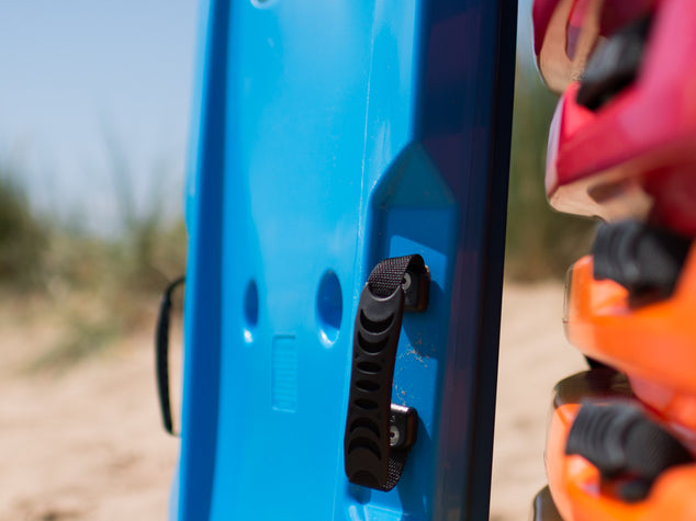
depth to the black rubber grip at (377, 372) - 26 inches
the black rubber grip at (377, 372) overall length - 6 inches
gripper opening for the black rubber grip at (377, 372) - 1 inch
